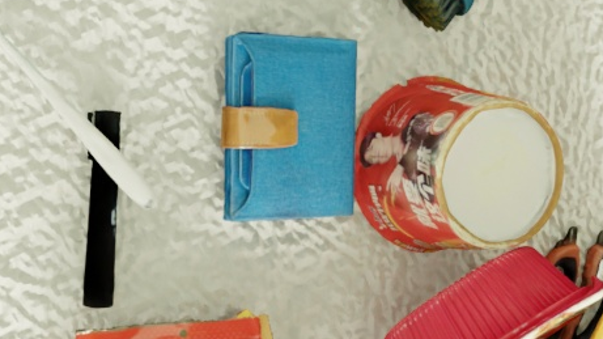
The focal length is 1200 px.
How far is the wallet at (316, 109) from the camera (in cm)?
85.4
